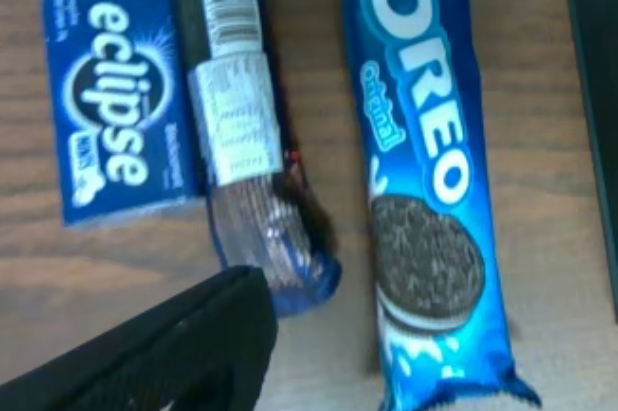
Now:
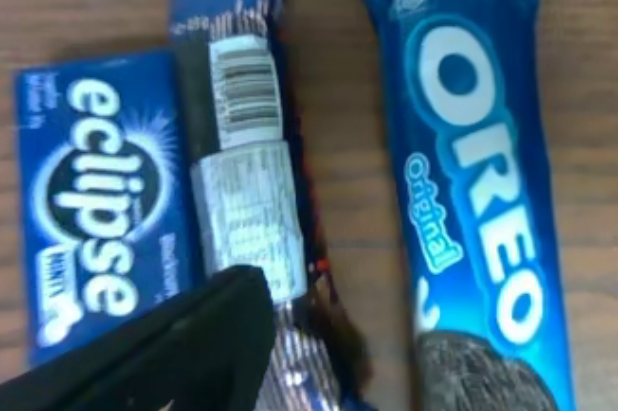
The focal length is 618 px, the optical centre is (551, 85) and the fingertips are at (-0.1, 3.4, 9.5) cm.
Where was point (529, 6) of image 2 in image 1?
out of view
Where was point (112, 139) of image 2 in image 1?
[124, 50]
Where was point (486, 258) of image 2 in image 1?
[424, 139]
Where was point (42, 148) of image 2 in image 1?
[68, 56]
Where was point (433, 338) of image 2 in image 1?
[382, 201]
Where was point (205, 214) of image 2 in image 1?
[200, 109]
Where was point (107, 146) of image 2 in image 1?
[120, 55]
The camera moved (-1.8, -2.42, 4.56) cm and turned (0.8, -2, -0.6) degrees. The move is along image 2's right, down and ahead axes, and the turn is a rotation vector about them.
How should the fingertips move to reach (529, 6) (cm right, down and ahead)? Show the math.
Match in image 1: out of view, so can't triangulate
Depth by eye: about 18.8 cm
Right of the camera = (x - centre x) * depth / focal length = (529 - 551) * 18.8 / 618 = -0.7 cm
Down from the camera = (y - centre y) * depth / focal length = (6 - 85) * 18.8 / 618 = -2.4 cm
From the fingertips = (right, down, depth) - fingertips = (-0.7, -2.4, 18.8) - (-0.1, 3.4, 9.5) = (-0.6, -5.8, 9.3) cm
Between the fingers? no
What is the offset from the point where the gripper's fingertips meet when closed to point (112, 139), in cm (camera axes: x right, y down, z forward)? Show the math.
Match in image 1: (124, 50)
Lens distortion: small
Corrected for the turn = (124, 50) rotated by (-0.8, 2, 0.6) degrees = (156, 55)
Shift in y = 55 - 139 = -84 px
Pixels from centre = 55 - 85 = -30 px
Depth = (focal length * move down - pixels from centre * move ahead) / shift = (618 * (-2.42) - (-30) * 4.56) / (-84) = (-1495.56 - (-136.8)) / (-84) = -1358.76 / (-84) = 16.2 cm
Right of the camera: about -11.7 cm
Down from the camera: about 1.4 cm
From the fingertips = (right, down, depth) - fingertips = (-11.7, 1.4, 16.2) - (-0.1, 3.4, 9.5) = (-11.6, -2.0, 6.7) cm
Between the fingers? no
